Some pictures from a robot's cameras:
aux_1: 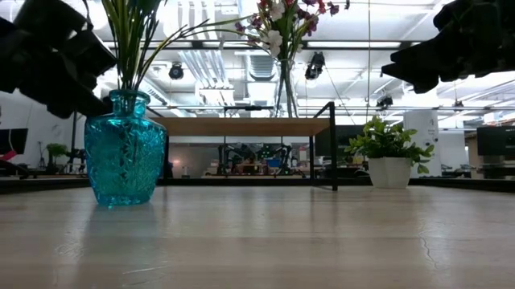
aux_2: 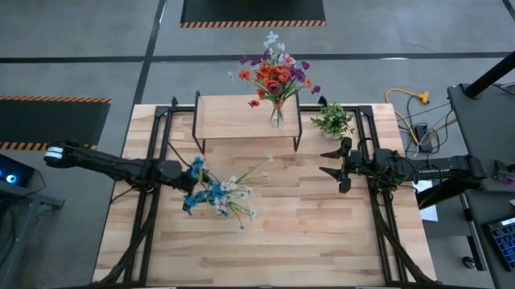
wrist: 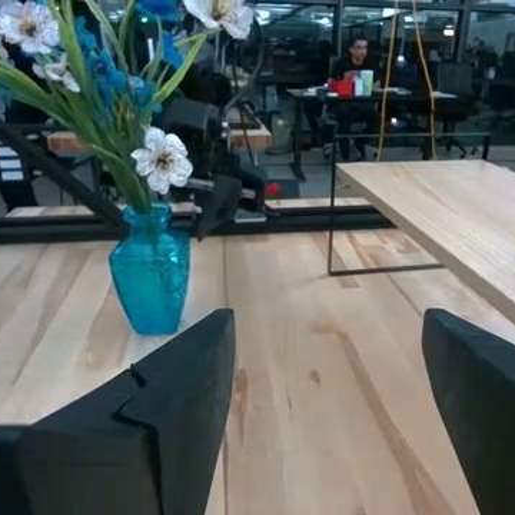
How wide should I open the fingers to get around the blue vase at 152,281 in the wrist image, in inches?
around 2.9 in

